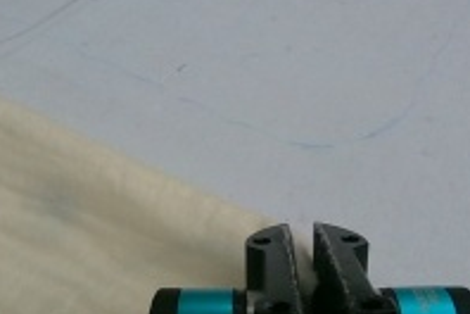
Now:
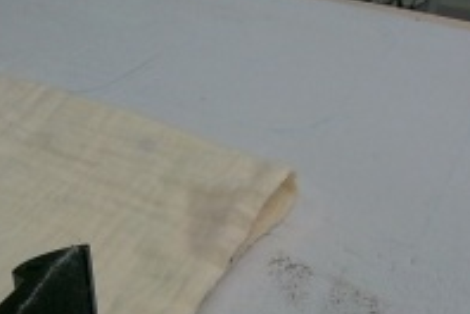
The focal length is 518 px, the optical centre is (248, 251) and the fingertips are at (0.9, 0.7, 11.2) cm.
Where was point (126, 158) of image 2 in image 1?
[23, 237]
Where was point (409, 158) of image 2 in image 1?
out of view
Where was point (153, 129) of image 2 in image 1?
[71, 163]
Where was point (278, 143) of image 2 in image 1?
[307, 173]
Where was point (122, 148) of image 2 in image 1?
[16, 214]
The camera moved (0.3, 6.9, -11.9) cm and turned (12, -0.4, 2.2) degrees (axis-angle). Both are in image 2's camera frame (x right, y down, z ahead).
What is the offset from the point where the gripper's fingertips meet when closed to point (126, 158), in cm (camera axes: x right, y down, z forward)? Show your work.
Same point in image 1: (23, 237)
Lens distortion: small
With the camera's turn undone = (23, 237) rotated by (-12, 0.4, -2.2) degrees = (25, 355)
Shift in y = 355 − 158 = 197 px
Pixels from centre = 355 − 251 = 104 px
Depth = (focal length × move down − pixels from centre × move ahead) ÷ shift = (518 × 6.9 − 104 × (-11.9)) ÷ 197 = (3574.2 − (-1237.6)) ÷ 197 = 4811.8 ÷ 197 = 24.4 cm
Right of the camera = (x − centre x) × depth ÷ focal length = (126 − 248) × 24.4 ÷ 518 = -5.7 cm
Down from the camera = (y − centre y) × depth ÷ focal length = (158 − 251) × 24.4 ÷ 518 = -4.4 cm
Offset = (right, down, depth) − fingertips = (-5.7, -4.4, 24.4) − (0.9, 0.7, 11.2) = (-6.6, -5.1, 13.2) cm
Between the fingers? no
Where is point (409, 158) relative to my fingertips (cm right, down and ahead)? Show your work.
Same point in image 1: out of view, so can't triangulate
Depth ≈ 26.2 cm
Right of the camera = (x − centre x) × depth ÷ focal length = (409 − 248) × 26.2 ÷ 518 = 8.1 cm
Down from the camera = (y − centre y) × depth ÷ focal length = (158 − 251) × 26.2 ÷ 518 = -4.7 cm
Offset = (right, down, depth) − fingertips = (8.1, -4.7, 26.2) − (0.9, 0.7, 11.2) = (7.2, -5.4, 15.0) cm
Between the fingers? no
